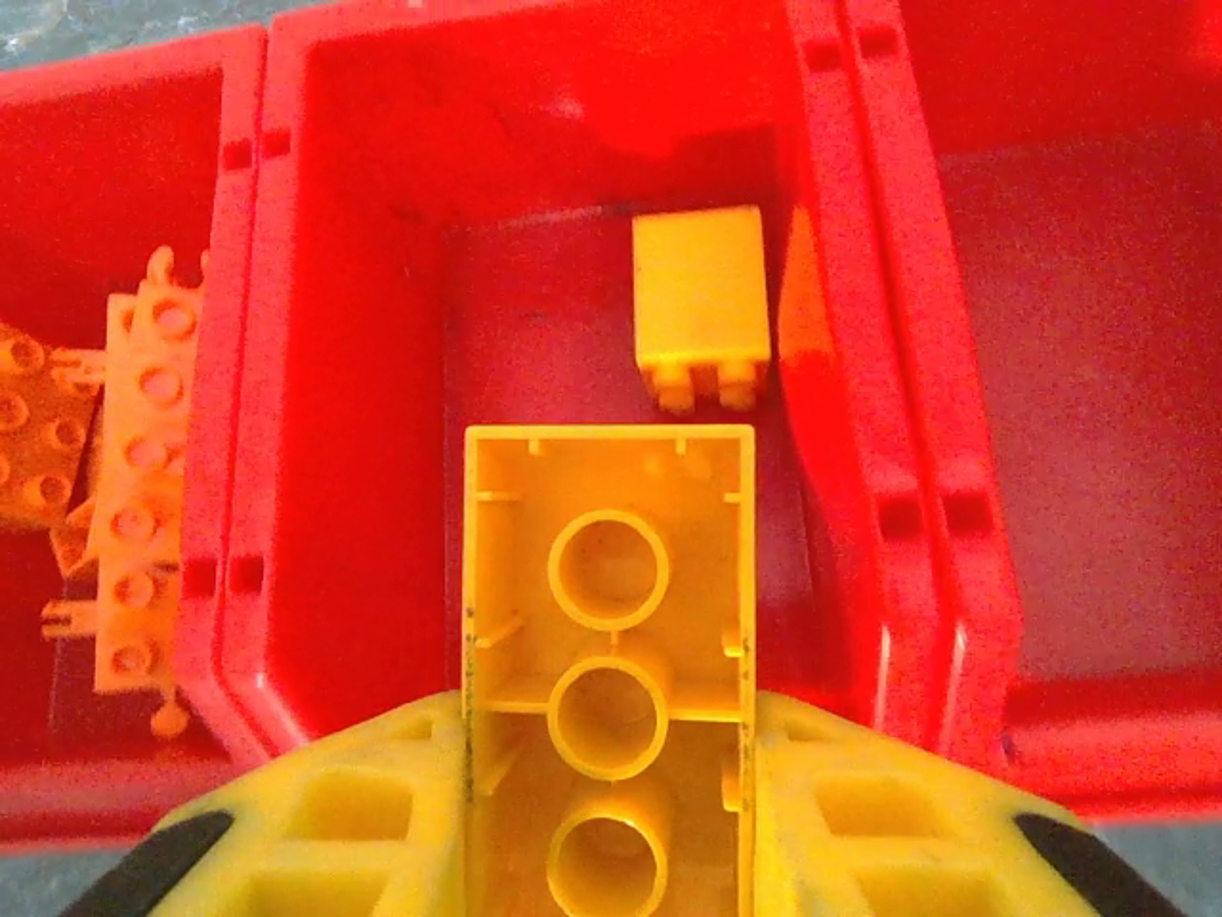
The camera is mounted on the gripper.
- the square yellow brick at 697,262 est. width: 3 cm
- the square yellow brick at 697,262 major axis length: 5 cm
